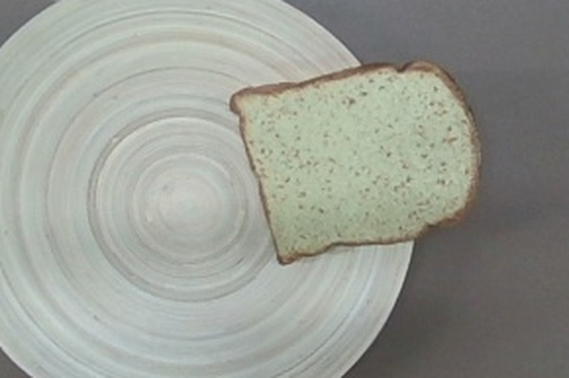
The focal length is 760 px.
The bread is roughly 14.2 centimetres across.
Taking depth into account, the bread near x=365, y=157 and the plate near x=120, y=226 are 17.6 centimetres apart.
